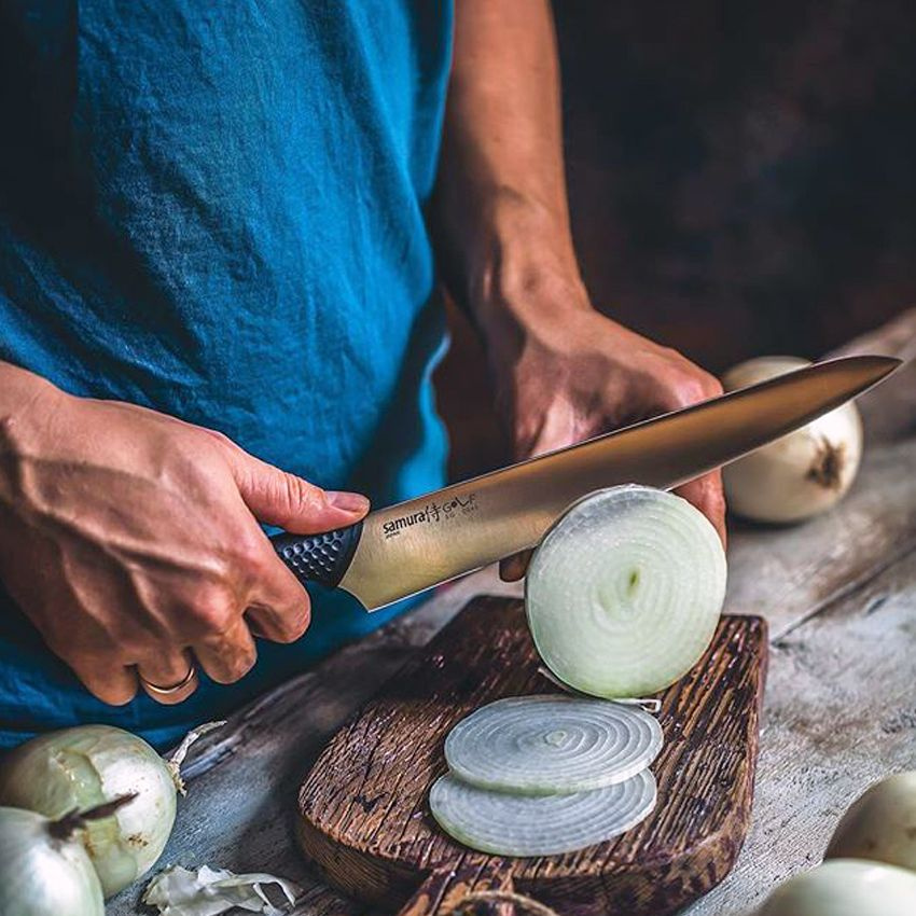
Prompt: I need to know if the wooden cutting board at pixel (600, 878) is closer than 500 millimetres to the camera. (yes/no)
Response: no

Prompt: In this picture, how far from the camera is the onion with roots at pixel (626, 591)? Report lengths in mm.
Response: 819 millimetres

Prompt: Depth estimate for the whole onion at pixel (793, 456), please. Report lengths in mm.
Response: 1034 millimetres

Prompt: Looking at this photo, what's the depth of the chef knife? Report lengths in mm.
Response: 839 millimetres

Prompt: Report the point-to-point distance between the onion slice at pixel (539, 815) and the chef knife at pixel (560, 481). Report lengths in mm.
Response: 153 millimetres

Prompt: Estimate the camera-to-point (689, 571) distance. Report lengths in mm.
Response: 820 millimetres

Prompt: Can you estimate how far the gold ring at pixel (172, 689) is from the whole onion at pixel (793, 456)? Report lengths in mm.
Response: 374 millimetres

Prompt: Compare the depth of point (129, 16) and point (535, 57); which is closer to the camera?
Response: point (129, 16)

